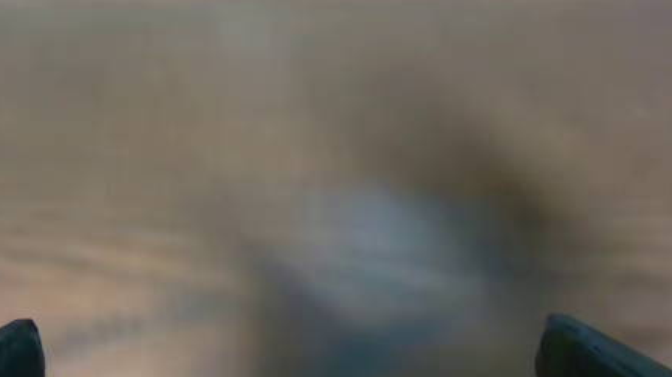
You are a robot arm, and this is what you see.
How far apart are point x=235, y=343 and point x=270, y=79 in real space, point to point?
13.0 centimetres
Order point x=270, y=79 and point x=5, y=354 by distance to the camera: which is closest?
point x=5, y=354
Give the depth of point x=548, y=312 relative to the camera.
19.6 centimetres
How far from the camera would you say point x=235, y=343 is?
18.7 centimetres
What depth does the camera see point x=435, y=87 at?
24.9 centimetres
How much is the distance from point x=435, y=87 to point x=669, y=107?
10.5 centimetres
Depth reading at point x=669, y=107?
24.5 centimetres
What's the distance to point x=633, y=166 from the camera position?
22.8 centimetres
